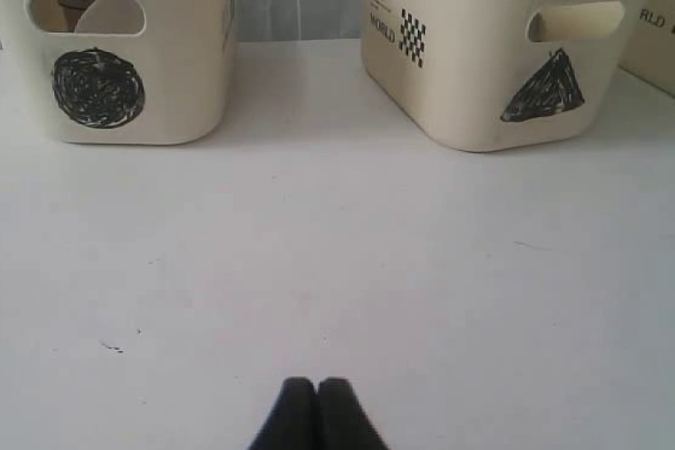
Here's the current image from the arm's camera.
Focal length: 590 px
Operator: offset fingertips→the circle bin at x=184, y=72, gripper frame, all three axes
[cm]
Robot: left 9.3, up 4.9, forward 36.1
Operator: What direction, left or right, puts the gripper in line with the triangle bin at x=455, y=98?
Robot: right
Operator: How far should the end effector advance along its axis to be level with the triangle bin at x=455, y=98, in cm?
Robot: 37.0
